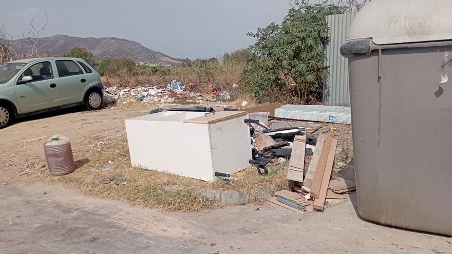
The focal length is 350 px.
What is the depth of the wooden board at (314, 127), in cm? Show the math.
Opposite edges: (305, 126), (322, 126)
Actual size ≈ 35.6 cm
Size in pixels = 322 − 305 = 17 px
Distance = focal length × actual size / size in pixels = 350 × 35.6 / 17 = 732.9 cm
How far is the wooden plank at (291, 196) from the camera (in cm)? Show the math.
Opposite edges: (276, 191), (303, 199)
Actual size ≈ 35.8 cm
Size in pixels = √((303 − 276)² + (199 − 191)²) = 28 px
Distance = focal length × actual size / size in pixels = 350 × 35.8 / 28 = 447.5 cm
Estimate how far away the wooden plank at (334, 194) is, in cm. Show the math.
Opposite edges: (326, 196), (345, 197)
Actual size ≈ 25.2 cm
Size in pixels = √((345 − 326)² + (197 − 196)²) = 19 px
Distance = focal length × actual size / size in pixels = 350 × 25.2 / 19 = 464.2 cm
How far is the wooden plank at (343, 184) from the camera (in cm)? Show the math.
Opposite edges: (328, 184), (355, 183)
Actual size ≈ 35.7 cm
Size in pixels = √((355 − 328)² + (184 − 183)²) = 27 px
Distance = focal length × actual size / size in pixels = 350 × 35.7 / 27 = 462.8 cm
